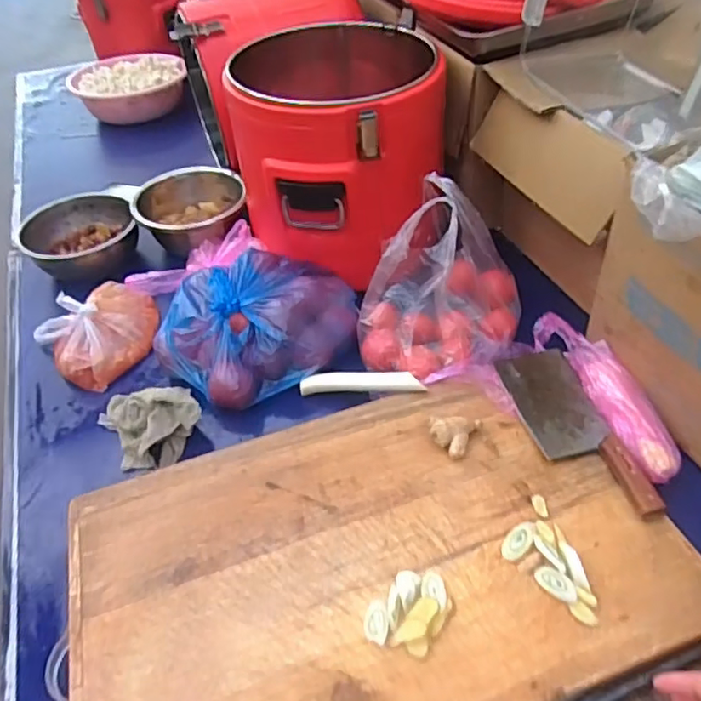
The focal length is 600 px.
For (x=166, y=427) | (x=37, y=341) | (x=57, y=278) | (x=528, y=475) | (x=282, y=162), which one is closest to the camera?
(x=528, y=475)

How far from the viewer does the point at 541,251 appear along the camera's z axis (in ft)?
3.433

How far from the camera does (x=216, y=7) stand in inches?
47.22

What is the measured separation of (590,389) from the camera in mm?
842

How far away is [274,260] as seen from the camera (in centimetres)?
104.6

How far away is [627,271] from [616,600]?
0.403 meters

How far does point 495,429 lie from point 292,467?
11.32 inches

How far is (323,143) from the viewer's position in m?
0.922

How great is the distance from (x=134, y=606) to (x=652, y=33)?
117.7 centimetres

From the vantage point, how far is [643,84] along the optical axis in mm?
1031

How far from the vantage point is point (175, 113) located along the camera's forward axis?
1.760 m

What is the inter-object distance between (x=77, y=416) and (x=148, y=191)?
50.3cm

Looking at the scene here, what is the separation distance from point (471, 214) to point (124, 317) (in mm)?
610

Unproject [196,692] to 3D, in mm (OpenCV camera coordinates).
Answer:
(-160, 354, 620)

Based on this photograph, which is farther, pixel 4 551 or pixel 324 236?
pixel 324 236

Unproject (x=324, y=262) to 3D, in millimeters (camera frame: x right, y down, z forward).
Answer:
(-46, -157, 1080)

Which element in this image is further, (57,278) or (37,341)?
(57,278)

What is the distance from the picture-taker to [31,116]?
6.117 ft

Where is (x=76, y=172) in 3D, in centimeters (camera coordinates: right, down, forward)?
(-72.6, -47.2, 161.8)

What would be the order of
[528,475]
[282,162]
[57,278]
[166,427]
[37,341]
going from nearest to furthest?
[528,475]
[166,427]
[282,162]
[37,341]
[57,278]

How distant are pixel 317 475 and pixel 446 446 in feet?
0.580

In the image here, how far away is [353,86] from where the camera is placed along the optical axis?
1149 mm

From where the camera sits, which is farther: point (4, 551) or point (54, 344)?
point (54, 344)
